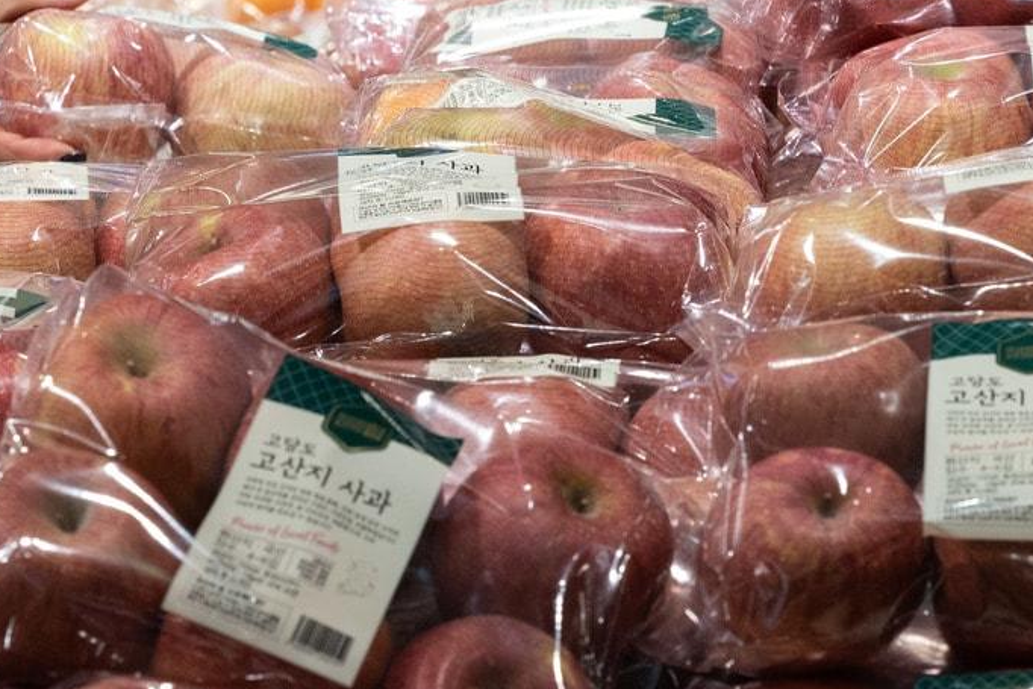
Set the gripper width for the red apple @ <555, 539>: how wide is it, in cm? Number only.
Answer:
8.4
Please work out how wide the price tag @ <314, 523> is. I need it in cm. Number only.
Answer:
7.1
